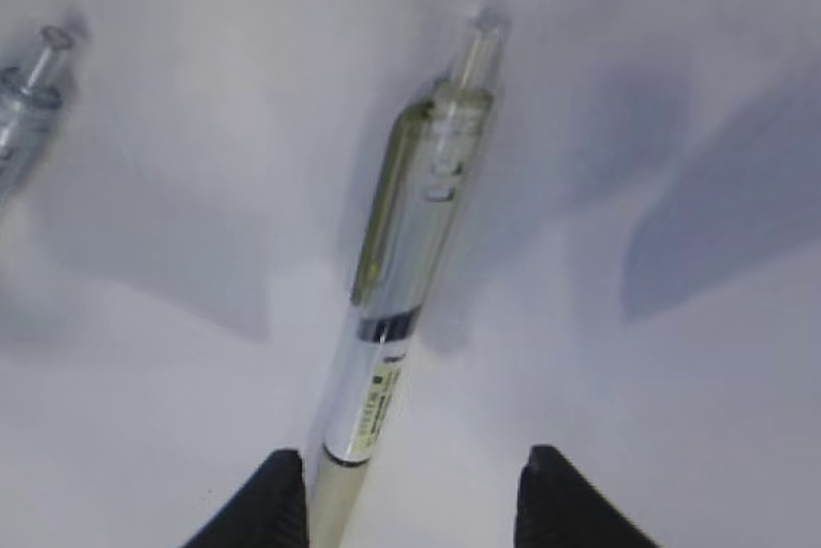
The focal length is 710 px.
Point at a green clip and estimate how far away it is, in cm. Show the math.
Position in the image: (388, 198)
Edges: (358, 303), (415, 105)
Span in the image = √((415 − 358)² + (303 − 105)²) = 206 px
Real span ≈ 4.1 cm
Distance = focal length × real span ÷ span in the image = 710 × 4.1 ÷ 206 = 14.1 cm
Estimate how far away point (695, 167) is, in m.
0.130
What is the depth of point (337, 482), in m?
0.165
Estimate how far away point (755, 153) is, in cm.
12.8
